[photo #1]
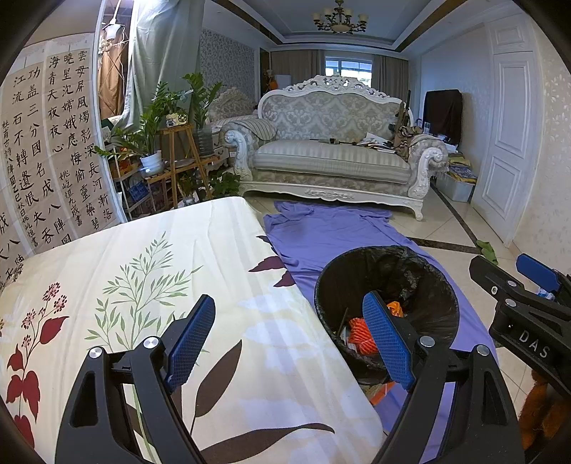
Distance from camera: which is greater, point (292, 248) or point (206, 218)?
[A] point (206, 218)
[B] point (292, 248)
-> B
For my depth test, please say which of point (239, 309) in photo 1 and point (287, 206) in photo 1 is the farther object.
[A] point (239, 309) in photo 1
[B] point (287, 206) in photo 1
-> B
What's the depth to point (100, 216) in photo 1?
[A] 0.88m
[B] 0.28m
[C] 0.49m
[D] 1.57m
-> A
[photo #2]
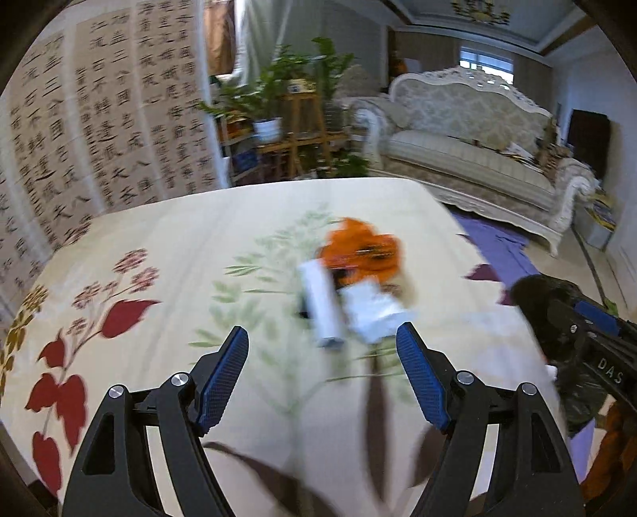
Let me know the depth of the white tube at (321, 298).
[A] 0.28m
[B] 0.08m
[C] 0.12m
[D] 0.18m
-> D
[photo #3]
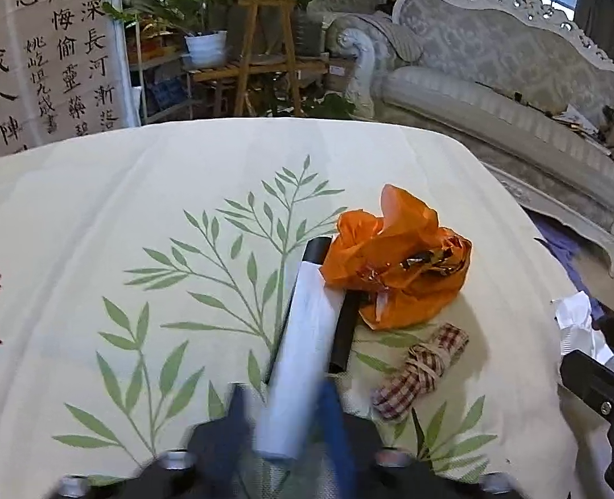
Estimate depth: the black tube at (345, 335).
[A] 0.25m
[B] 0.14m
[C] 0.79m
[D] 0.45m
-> B
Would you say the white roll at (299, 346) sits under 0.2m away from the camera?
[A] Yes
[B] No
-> A
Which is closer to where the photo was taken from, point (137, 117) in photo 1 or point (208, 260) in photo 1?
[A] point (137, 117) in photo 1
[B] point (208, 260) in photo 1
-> B
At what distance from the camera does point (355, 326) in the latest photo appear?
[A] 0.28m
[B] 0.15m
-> B
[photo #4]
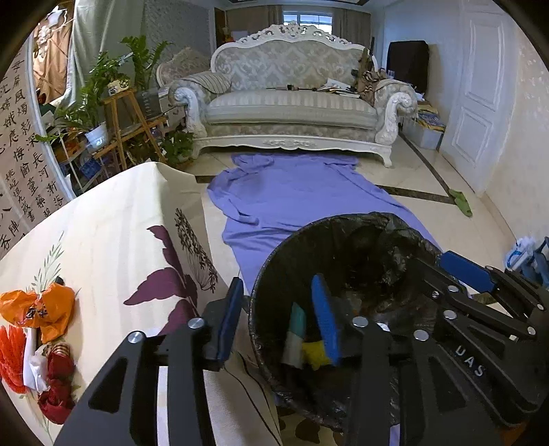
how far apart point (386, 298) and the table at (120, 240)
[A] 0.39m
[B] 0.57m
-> A
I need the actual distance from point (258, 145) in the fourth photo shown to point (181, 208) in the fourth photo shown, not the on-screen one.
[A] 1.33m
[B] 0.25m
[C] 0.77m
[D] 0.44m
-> A
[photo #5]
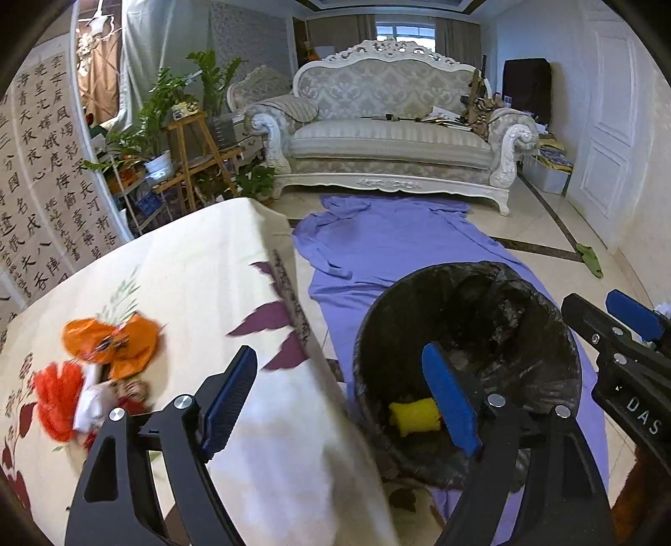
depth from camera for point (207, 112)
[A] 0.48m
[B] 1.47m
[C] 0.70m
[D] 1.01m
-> D
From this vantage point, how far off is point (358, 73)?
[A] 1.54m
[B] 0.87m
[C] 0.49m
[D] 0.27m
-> A
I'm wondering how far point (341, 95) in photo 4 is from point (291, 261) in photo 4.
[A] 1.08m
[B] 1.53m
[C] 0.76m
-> B
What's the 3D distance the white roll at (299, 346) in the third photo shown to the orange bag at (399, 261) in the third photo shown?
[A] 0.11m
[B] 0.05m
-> B
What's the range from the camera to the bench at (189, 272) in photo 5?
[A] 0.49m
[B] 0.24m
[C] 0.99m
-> B
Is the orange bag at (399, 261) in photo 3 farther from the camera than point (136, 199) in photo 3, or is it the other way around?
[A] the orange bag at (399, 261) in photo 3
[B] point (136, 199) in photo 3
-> B
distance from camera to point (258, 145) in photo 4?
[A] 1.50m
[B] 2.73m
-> A
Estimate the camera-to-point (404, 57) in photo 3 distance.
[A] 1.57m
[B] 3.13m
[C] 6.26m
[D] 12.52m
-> A
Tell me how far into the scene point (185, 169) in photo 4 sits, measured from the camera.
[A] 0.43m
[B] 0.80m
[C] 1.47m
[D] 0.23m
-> C
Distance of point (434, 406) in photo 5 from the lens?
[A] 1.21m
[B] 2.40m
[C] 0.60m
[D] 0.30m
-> D
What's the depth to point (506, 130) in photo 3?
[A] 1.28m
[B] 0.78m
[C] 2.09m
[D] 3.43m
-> A
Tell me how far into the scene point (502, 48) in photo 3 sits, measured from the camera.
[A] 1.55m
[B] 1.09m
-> A
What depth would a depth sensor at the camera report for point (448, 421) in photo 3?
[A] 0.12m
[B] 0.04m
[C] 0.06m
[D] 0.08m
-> A
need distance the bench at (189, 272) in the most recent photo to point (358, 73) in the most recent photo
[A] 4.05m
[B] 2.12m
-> B
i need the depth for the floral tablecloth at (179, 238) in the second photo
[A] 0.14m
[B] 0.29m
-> B
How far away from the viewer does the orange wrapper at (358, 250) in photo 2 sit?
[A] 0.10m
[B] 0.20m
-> B
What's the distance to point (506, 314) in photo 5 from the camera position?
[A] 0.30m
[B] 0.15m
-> A
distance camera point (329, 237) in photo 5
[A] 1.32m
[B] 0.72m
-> A
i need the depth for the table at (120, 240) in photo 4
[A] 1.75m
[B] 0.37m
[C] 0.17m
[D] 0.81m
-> C
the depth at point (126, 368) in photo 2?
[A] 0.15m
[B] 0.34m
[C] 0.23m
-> A
